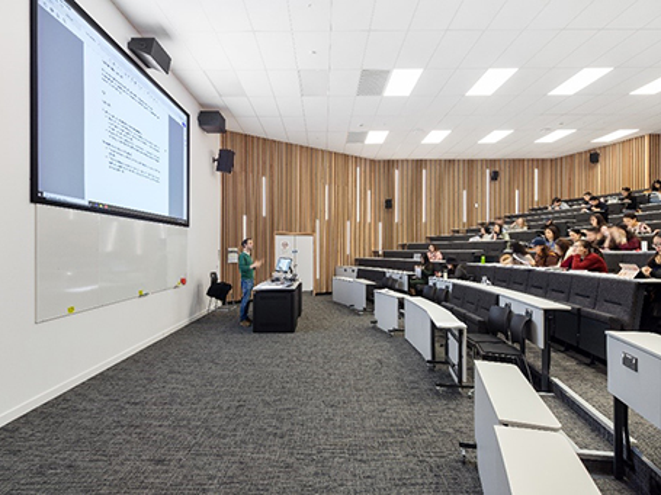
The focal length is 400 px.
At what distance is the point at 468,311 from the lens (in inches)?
181

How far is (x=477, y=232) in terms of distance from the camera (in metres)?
11.0

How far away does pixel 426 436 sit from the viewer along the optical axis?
2484 mm

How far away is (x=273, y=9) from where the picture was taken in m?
4.39

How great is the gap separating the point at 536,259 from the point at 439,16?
3.57m

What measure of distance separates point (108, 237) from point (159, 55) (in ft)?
7.52

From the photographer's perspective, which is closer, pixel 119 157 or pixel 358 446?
pixel 358 446

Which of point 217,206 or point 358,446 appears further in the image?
point 217,206

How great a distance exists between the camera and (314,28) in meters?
4.74

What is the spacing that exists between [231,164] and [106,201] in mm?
3851

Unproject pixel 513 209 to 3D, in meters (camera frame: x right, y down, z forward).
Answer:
(5.84, -1.19, 12.08)

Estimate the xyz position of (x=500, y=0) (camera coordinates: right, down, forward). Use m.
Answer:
(1.82, -2.62, 4.06)

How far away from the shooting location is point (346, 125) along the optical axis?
8.47 m

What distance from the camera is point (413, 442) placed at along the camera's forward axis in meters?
2.42

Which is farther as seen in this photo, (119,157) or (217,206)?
(217,206)

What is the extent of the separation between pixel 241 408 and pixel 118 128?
10.2 ft

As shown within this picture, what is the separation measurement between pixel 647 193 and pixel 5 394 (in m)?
11.3

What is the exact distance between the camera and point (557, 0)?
4.03m

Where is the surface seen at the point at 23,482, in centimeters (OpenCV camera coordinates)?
(-156, 121, 220)

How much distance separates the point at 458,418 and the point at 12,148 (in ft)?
12.1

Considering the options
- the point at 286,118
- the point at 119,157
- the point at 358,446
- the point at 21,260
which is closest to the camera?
the point at 358,446

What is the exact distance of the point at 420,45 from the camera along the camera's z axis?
16.6 ft

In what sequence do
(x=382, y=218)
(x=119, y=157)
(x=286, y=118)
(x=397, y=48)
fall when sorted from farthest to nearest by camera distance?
1. (x=382, y=218)
2. (x=286, y=118)
3. (x=397, y=48)
4. (x=119, y=157)
